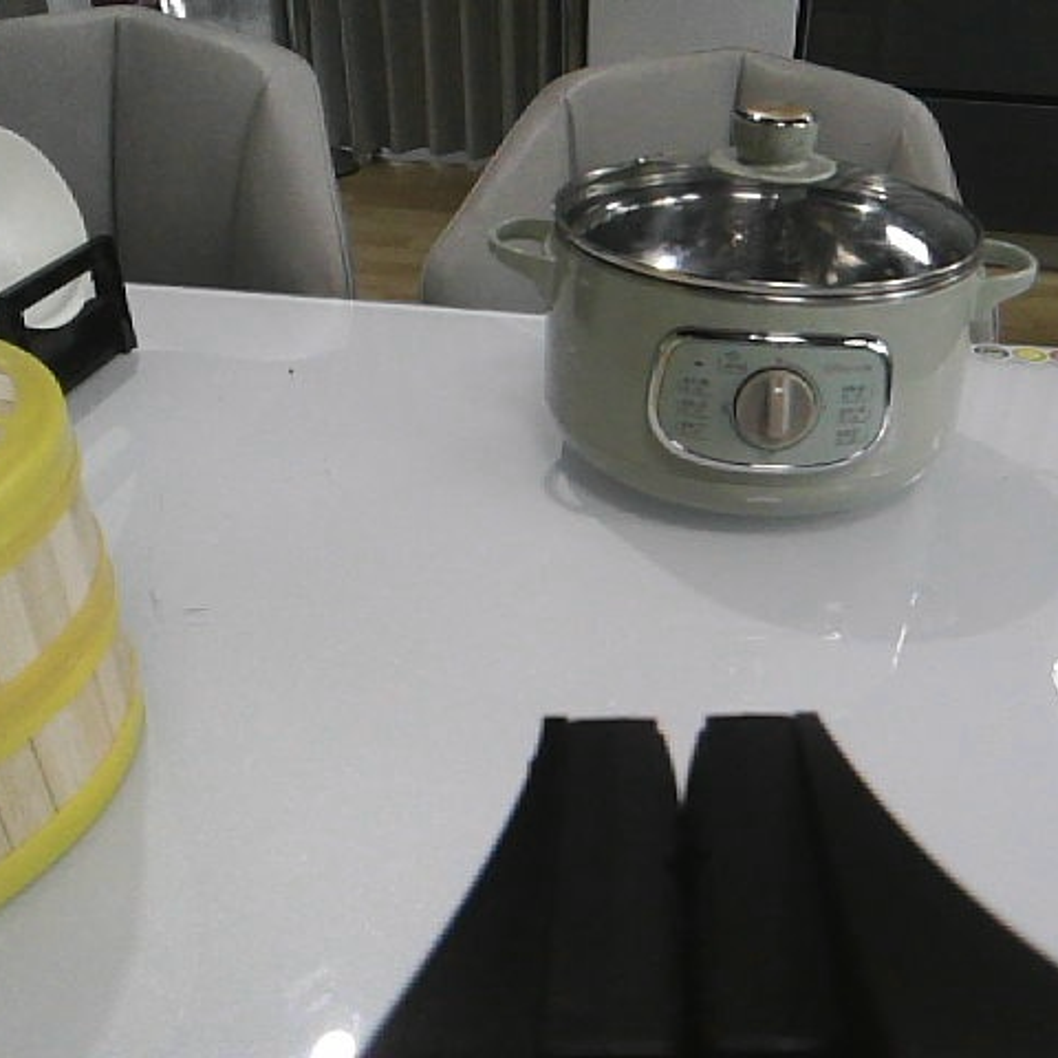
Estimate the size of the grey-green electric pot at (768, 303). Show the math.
Physical size ≈ 24.5 cm
Edges: (554, 204), (944, 433)
Size in pixels = √((944 - 554)² + (433 - 204)²) = 452 px
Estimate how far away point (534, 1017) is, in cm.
7.3
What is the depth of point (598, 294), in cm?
54.2
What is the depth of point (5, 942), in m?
0.352
